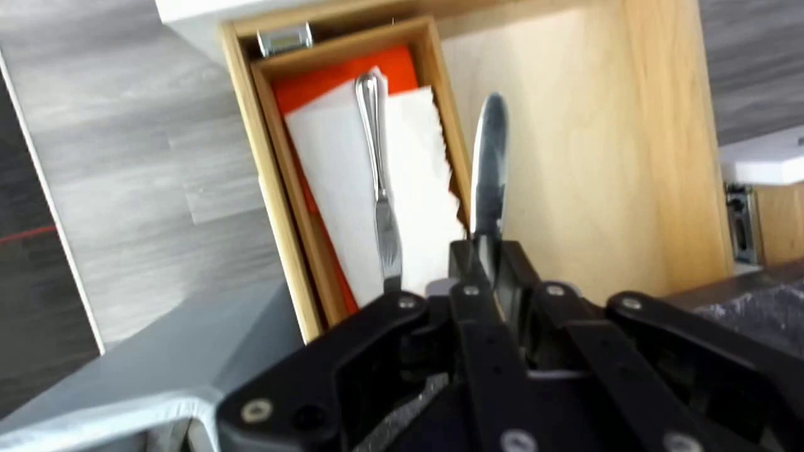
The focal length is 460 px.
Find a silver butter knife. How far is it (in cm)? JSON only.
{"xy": [490, 162], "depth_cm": 15.8}
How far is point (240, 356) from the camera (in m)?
0.624
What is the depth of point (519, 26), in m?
0.442
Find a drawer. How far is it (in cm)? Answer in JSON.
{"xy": [593, 63], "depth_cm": 45.5}
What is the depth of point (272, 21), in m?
0.346
